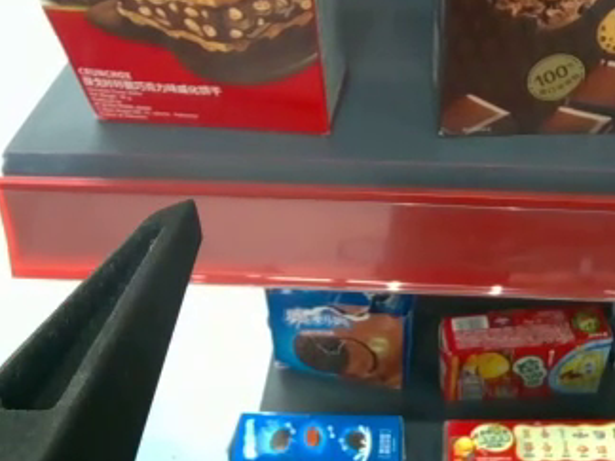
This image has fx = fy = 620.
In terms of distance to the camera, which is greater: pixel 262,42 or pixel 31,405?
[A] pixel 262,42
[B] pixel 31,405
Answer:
A
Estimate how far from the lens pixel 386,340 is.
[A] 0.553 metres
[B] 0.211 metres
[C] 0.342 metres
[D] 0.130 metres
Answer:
A
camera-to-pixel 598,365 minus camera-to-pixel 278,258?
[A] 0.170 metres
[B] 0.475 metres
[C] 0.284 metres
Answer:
C
